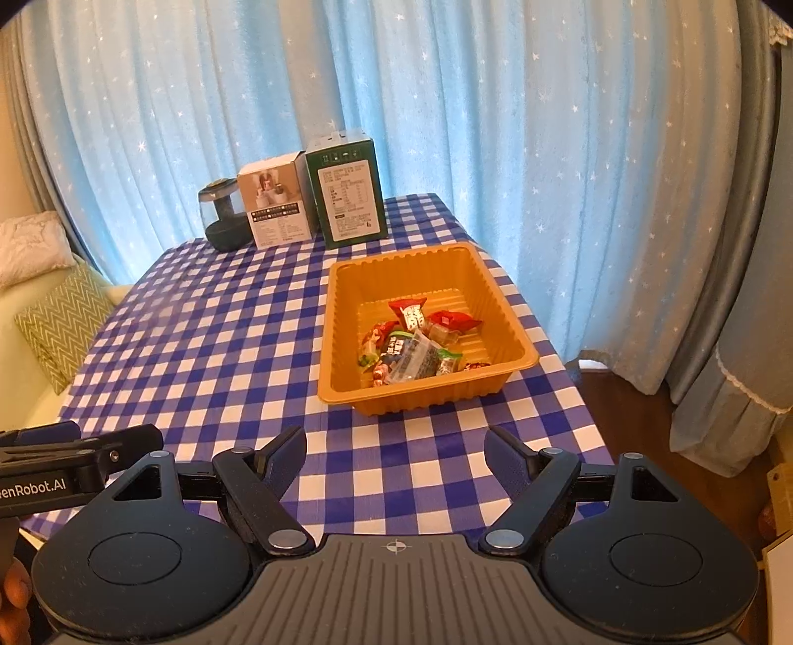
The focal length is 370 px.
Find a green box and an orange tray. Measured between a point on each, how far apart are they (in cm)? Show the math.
Green box: pixel (342, 164), depth ~ 62.1 cm
Orange tray: pixel (450, 274), depth ~ 55.4 cm
Gap in the image plane ~ 28.6 cm
Depth gap = 62.1 - 55.4 = 6.7 cm
Total distance = sqrt(gap in the image plane**2 + depth gap**2) = sqrt(28.6**2 + 6.7**2) = 29.4 cm
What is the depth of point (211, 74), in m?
0.766
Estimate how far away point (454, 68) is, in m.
0.754
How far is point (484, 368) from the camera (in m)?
0.345
